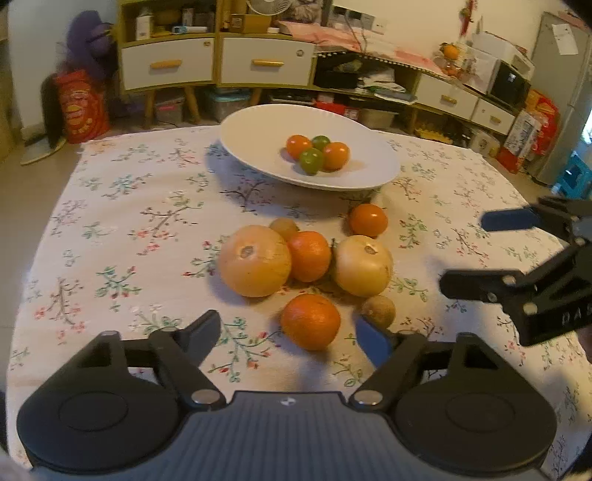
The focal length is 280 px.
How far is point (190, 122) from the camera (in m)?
1.060
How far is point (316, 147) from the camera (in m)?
0.328
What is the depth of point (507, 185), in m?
0.439
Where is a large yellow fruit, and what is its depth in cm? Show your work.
Pixel: (254, 261)
Endpoints: (230, 287), (281, 236)
Apparent span = √((281 − 230)² + (287 − 236)²) = 72 px
Actual span ≈ 4.9 cm
Distance from the camera = focal length × actual span / apparent span = 280 × 4.9 / 72 = 19.1 cm
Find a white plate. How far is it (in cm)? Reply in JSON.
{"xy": [254, 134], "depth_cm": 32.1}
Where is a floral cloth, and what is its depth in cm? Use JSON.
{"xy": [144, 214], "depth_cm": 23.5}
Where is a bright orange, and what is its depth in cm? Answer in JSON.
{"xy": [311, 321], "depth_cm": 16.3}
